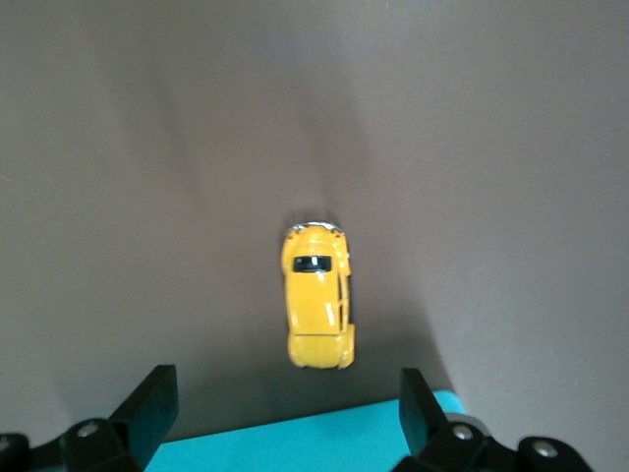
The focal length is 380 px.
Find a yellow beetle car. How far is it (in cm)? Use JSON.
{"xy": [316, 296], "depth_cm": 24.9}
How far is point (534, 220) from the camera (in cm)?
25.0
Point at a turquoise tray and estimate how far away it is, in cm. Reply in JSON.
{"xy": [296, 443], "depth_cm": 27.2}
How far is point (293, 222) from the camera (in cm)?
27.3
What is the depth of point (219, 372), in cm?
31.0
